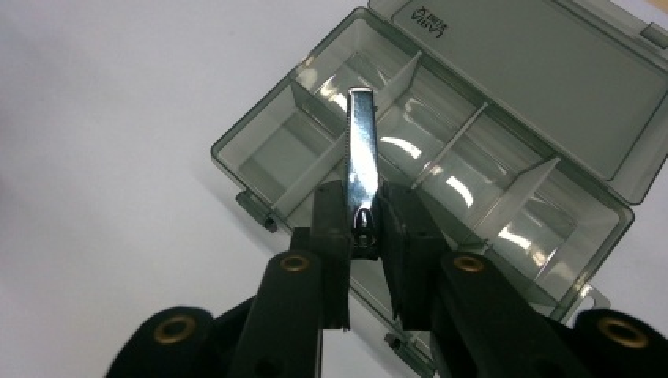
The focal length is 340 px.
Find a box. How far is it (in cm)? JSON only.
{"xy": [519, 84], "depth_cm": 23.7}
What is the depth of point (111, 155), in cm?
23.3
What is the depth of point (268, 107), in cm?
20.7
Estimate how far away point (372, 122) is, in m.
0.112
